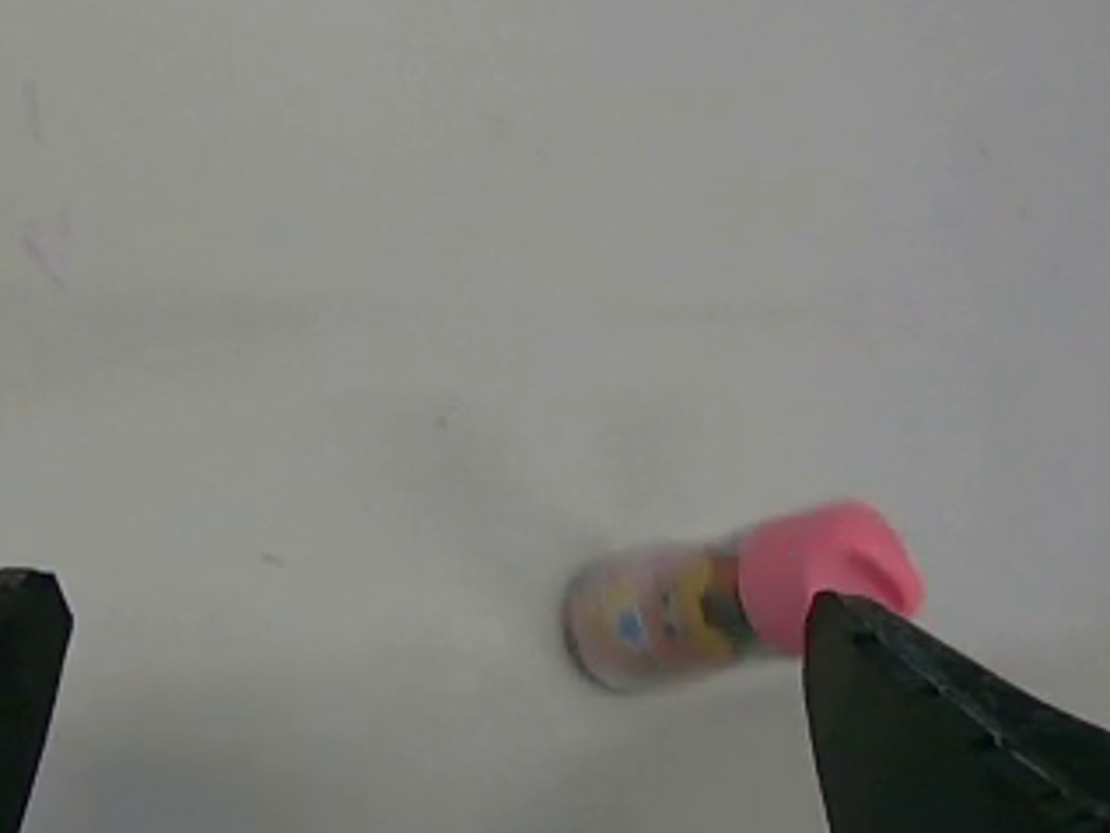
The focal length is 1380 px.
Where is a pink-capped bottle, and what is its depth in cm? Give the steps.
Position in the image: (663, 610)
Endpoints: (728, 541), (753, 654)
Apparent span = √((753 - 728)² + (654 - 541)²) = 116 px
Real span ≈ 3.4 cm
Depth = focal length · real span / apparent span = 1380 · 3.4 / 116 = 40.4 cm
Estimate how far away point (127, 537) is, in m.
0.400
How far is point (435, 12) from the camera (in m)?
0.493
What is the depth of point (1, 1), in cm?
41.0
